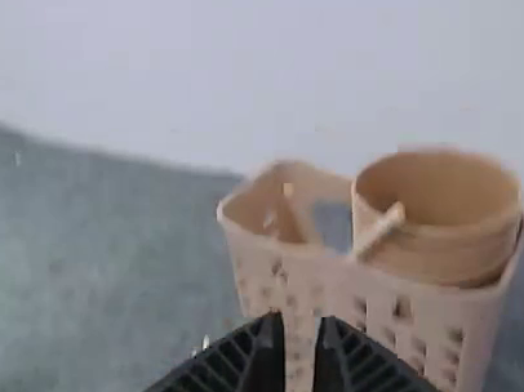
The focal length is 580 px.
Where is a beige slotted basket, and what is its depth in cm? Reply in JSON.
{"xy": [439, 329], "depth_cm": 26.7}
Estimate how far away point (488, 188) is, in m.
0.280
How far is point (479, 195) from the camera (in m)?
0.285
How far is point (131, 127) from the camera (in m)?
0.631
